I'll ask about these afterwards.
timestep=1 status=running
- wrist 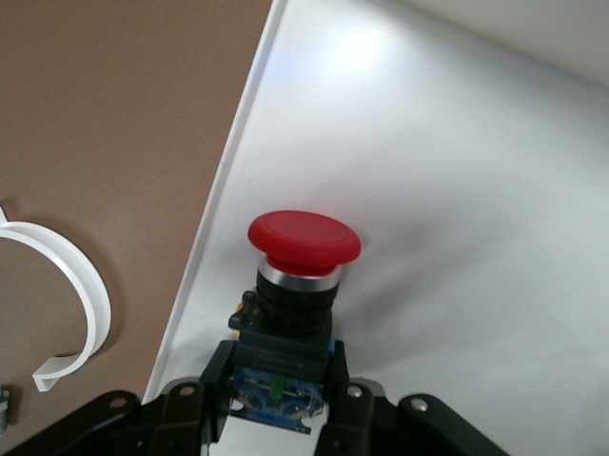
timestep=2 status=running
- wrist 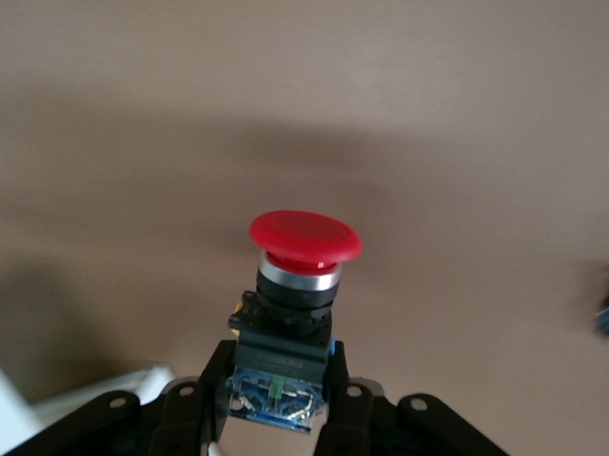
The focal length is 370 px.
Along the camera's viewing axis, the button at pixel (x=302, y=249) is 12 centimetres out.
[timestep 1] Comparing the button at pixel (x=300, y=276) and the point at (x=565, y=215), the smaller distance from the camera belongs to the button at pixel (x=300, y=276).
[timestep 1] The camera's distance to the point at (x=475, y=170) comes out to 22 centimetres.
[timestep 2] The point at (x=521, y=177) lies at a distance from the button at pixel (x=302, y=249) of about 30 centimetres.
